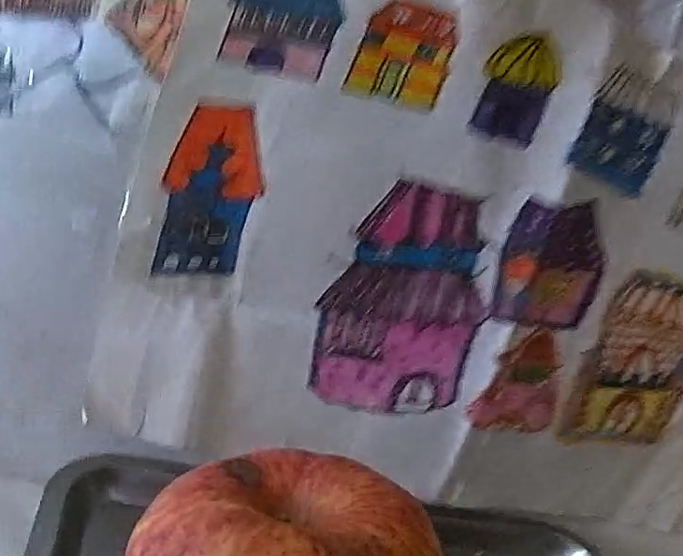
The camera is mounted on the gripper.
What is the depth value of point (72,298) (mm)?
302 millimeters

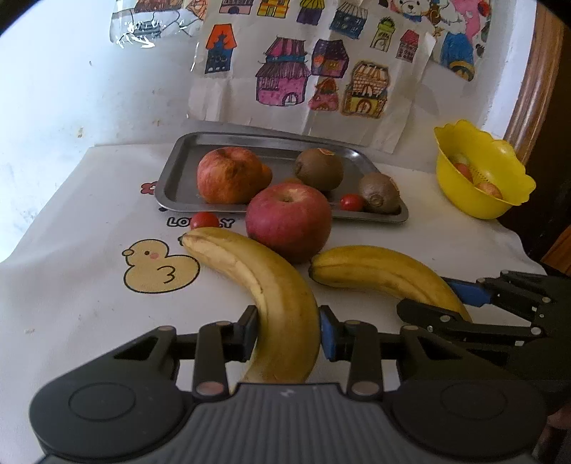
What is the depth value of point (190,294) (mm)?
184 millimeters

